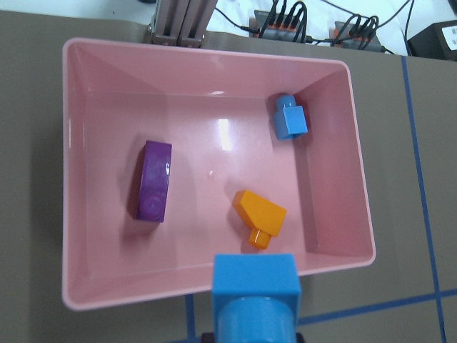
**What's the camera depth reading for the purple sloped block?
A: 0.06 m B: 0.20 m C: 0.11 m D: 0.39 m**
D: 0.39 m

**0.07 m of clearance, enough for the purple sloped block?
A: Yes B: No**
A: Yes

